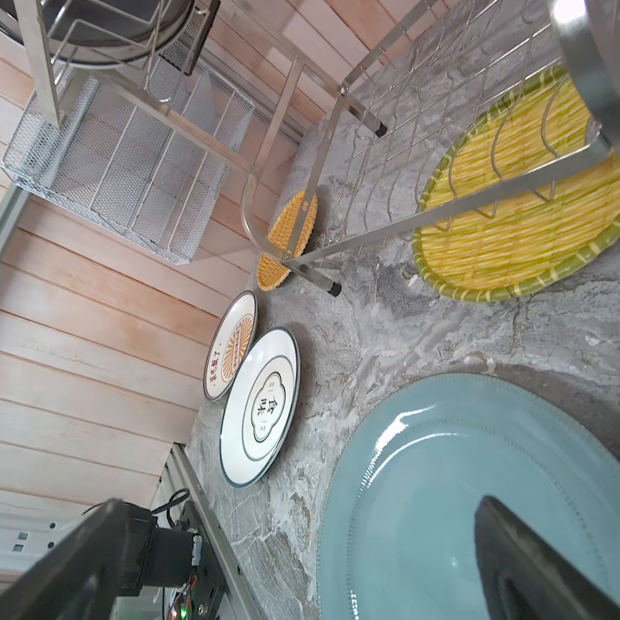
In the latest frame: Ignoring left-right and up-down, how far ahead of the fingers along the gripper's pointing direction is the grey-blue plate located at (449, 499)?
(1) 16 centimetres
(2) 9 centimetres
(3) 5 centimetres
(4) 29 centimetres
2
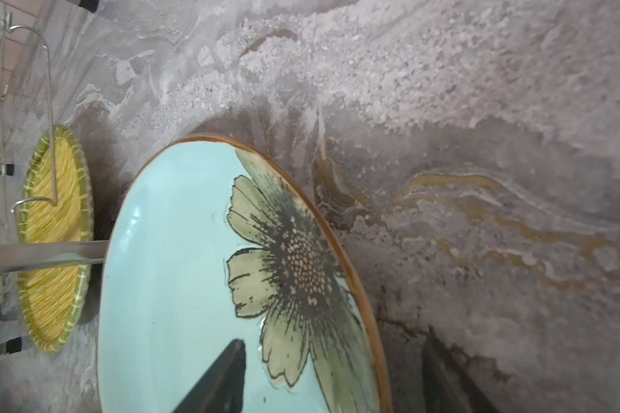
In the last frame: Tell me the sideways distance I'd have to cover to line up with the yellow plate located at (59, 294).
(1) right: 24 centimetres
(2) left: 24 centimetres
2
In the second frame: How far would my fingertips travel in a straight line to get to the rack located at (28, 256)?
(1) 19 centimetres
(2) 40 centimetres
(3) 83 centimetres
1
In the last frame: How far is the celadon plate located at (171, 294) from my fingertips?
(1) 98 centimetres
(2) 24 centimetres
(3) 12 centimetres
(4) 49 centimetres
3
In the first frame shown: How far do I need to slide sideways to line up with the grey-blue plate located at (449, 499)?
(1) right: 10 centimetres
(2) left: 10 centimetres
1
